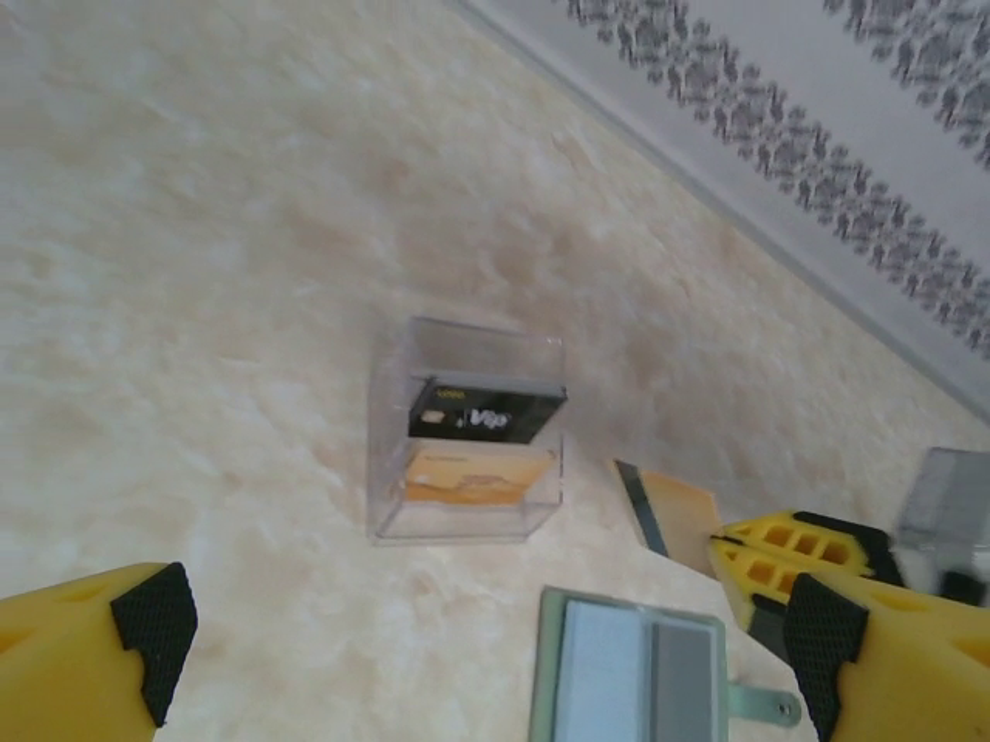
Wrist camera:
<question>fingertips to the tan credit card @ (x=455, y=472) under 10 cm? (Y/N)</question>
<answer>N.</answer>
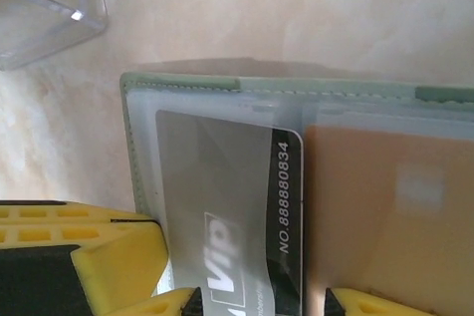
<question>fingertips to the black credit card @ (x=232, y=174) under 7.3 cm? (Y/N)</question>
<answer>Y.</answer>
